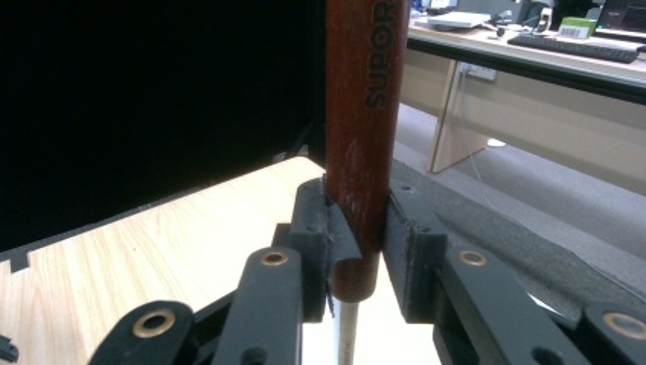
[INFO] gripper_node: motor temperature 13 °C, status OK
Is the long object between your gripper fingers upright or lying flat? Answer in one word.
Upright
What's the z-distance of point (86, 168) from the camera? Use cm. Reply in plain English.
Close to 82.3 centimeters.
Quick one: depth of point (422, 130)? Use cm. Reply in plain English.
About 233.4 centimeters.
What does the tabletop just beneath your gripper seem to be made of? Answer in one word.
Wood
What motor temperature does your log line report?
The log line reports a motor temperature of 13 °C.
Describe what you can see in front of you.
My dark gripper fingers are closed around a reddish-brown handle with lettering on it, and a thin metal shaft extends below it. Beneath is a pale wood-look table, with a black area behind it on the left. On the right, a desk holds a keyboard and other items, above a grey floor with a cable running across it.
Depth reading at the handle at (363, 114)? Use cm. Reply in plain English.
Maybe 7.9 centimeters.
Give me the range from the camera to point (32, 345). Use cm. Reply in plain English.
I'd say 40.0 centimeters.
